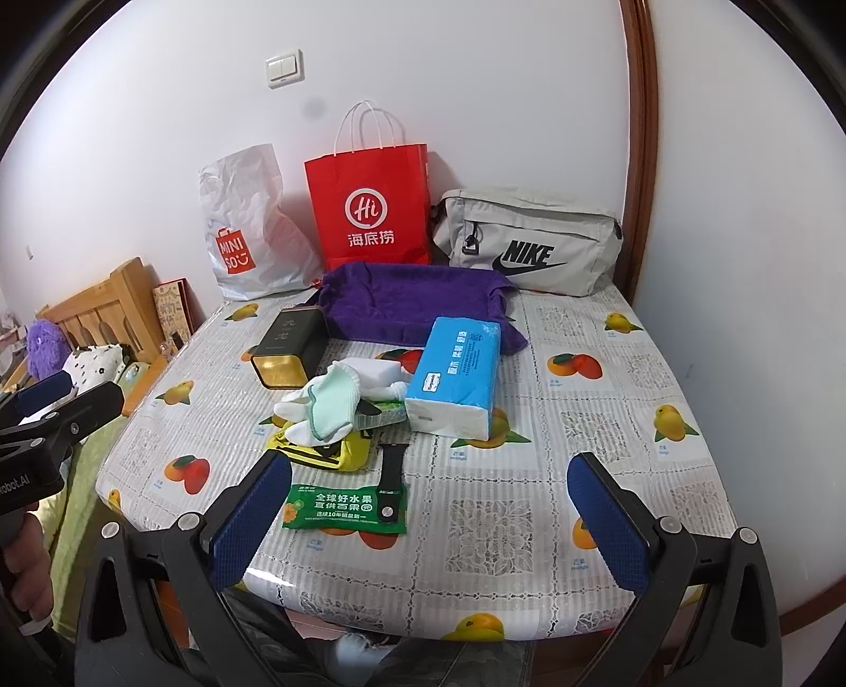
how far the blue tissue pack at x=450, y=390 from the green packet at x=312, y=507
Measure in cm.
18.7
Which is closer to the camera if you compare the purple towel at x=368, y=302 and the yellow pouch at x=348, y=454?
yellow pouch
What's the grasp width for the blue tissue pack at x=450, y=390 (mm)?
88
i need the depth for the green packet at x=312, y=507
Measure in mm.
287
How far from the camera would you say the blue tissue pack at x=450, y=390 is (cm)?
33.5
